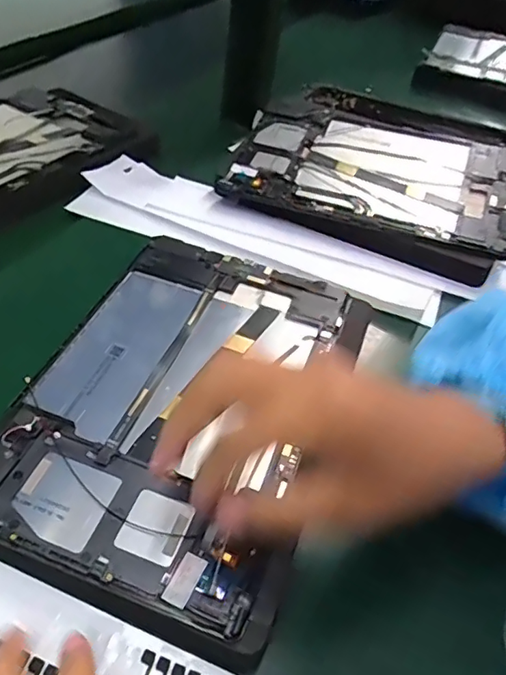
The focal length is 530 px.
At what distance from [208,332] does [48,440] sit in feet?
0.391

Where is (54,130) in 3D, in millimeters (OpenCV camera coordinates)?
(-196, -203, 525)

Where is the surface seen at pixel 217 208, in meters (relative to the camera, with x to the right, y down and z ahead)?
(-0.033, -0.113, 0.479)

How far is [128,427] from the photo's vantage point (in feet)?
0.885

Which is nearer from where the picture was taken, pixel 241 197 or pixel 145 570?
pixel 145 570

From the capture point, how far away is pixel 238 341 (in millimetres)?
328

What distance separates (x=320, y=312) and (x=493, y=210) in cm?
20.8

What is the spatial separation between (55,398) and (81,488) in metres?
0.056

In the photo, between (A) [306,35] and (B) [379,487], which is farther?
(A) [306,35]

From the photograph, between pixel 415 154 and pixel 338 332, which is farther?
pixel 415 154

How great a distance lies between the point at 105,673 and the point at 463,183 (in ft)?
1.501

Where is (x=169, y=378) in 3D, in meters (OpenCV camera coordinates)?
(-0.048, 0.024, 0.300)

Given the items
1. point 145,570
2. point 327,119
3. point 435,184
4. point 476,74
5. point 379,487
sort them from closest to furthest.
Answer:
point 379,487 → point 145,570 → point 435,184 → point 327,119 → point 476,74

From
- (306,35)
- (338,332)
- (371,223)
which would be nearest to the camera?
(338,332)

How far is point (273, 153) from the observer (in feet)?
1.654

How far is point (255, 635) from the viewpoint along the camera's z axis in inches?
8.28

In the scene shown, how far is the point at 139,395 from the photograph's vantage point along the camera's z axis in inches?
11.18

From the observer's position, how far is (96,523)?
23.1cm

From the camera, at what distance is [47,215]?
43.7cm

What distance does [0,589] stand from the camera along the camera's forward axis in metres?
0.225

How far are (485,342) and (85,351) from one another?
8.23 inches

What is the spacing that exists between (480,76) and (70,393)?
2.428 ft

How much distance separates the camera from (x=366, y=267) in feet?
1.436
